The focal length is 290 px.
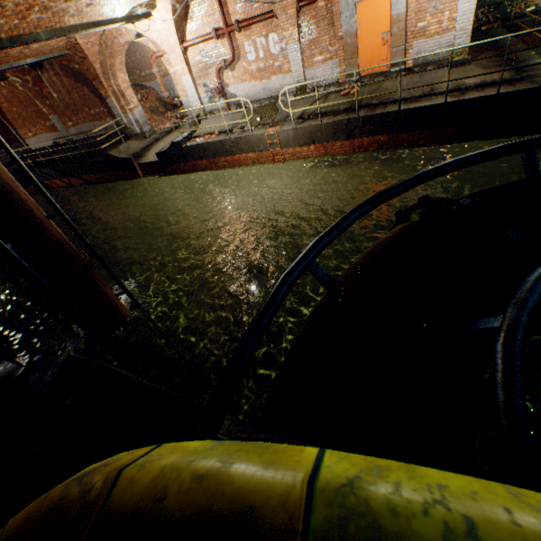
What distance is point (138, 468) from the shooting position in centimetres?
75

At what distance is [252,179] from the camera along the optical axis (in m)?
12.6

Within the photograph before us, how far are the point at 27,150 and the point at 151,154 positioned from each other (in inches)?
474

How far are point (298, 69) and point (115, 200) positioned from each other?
1232 centimetres

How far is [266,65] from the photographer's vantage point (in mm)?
11325

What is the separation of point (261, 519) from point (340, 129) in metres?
11.0

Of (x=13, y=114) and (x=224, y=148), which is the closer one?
(x=224, y=148)

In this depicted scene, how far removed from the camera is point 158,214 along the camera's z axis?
53.9 ft

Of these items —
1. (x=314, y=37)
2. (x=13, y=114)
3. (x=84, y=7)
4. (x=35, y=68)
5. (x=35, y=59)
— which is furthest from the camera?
(x=13, y=114)

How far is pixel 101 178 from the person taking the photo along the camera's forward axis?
15914 mm

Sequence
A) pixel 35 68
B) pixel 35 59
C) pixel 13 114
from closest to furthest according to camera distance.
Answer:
1. pixel 35 59
2. pixel 35 68
3. pixel 13 114

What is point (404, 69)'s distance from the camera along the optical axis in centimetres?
992

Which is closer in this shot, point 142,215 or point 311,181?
point 311,181

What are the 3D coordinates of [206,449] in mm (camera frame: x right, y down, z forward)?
(-173, 479, 784)

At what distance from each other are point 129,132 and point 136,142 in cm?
65

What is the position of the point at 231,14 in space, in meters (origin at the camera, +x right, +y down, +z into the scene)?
(-1.46, -9.52, 10.55)

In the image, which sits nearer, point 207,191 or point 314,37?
point 314,37

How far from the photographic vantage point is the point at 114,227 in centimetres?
1873

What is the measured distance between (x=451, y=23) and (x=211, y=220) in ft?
39.3

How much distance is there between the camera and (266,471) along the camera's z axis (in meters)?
0.65

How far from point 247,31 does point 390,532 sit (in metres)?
14.0

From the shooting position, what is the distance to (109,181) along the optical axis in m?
15.9

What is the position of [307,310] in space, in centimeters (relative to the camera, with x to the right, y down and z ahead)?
(138, 150, 1095)
